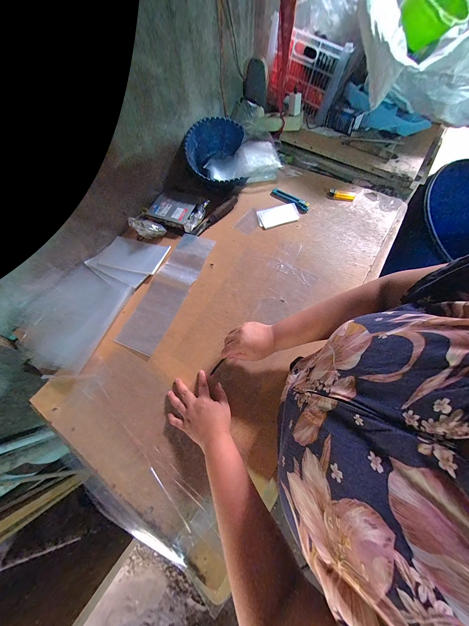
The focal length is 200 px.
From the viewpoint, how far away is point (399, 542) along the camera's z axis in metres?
0.130

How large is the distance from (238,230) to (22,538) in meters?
1.947

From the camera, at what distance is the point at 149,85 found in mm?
482

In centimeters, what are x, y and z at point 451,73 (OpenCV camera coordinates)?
(67.9, -75.0, 62.7)

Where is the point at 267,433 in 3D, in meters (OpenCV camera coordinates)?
(0.065, 0.239, 0.398)

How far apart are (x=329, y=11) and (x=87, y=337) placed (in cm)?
116.7

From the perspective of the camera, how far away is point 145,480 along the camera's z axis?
37.7 cm

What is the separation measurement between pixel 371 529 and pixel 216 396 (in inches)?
12.18

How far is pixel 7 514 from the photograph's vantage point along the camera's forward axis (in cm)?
69.7

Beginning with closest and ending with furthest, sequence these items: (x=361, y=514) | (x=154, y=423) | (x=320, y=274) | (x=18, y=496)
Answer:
(x=361, y=514), (x=154, y=423), (x=320, y=274), (x=18, y=496)

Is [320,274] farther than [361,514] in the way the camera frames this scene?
Yes

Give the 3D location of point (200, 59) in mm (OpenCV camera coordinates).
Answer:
(-94, -693, 549)

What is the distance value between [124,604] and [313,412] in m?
1.663

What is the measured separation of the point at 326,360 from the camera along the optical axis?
0.244m

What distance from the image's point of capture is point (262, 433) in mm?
398

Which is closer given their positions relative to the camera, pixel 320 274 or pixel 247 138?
pixel 320 274

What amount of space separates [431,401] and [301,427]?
0.389ft

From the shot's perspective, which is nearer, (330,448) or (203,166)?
(330,448)

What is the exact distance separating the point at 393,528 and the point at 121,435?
446mm

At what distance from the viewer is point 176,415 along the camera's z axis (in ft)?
1.340

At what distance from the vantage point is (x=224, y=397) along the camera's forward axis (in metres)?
0.414

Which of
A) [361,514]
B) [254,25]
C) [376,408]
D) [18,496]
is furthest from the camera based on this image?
[18,496]

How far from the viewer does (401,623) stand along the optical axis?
113 mm
